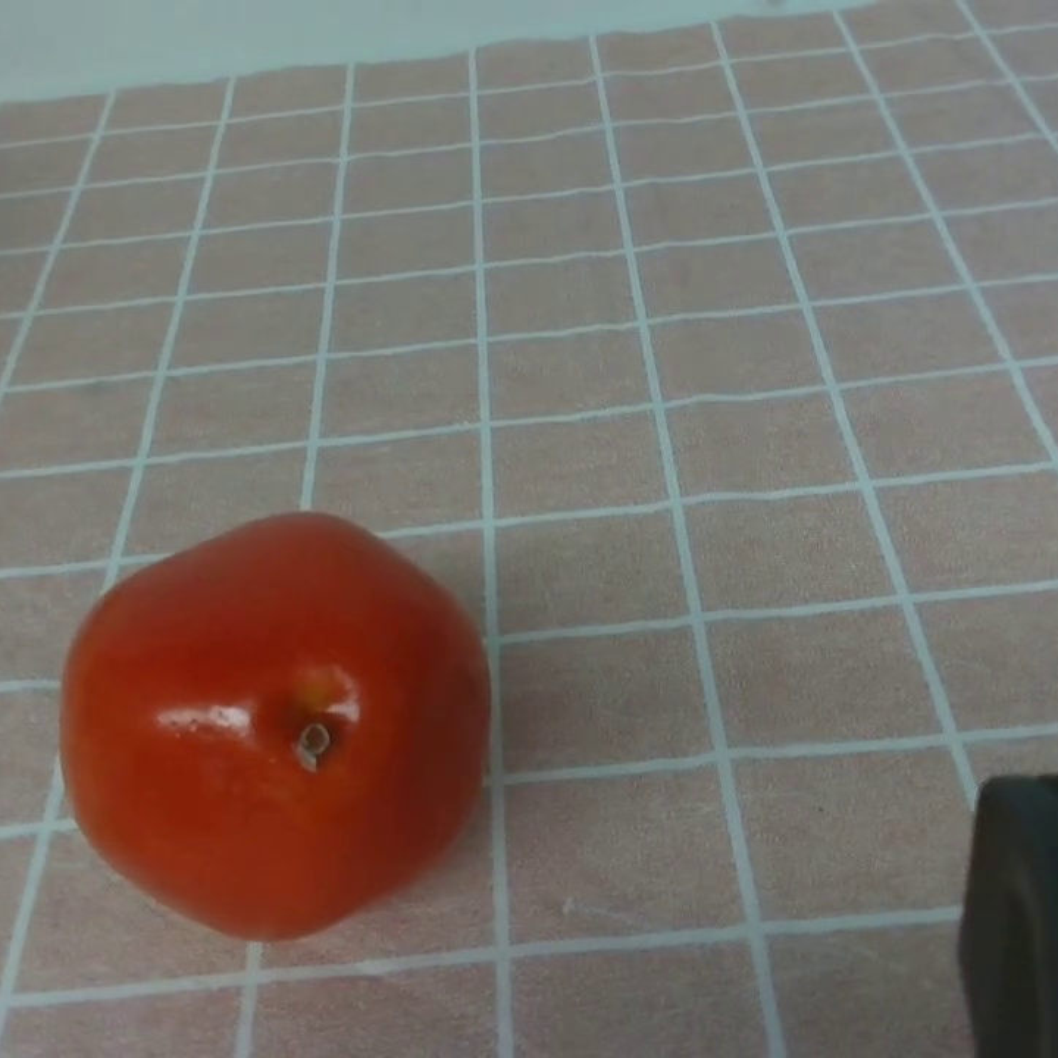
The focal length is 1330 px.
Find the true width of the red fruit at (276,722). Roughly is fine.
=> approximately 77 millimeters
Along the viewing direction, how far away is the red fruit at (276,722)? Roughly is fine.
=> approximately 216 millimeters
